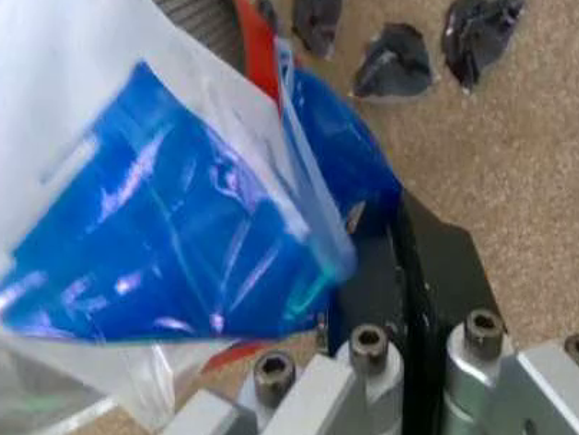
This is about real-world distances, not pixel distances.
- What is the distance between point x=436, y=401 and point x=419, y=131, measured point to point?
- 26.5 centimeters
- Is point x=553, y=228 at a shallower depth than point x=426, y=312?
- No
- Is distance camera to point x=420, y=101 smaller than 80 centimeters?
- Yes
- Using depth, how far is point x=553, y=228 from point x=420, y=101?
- 11.6 centimeters
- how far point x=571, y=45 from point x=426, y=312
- 27.5 centimeters
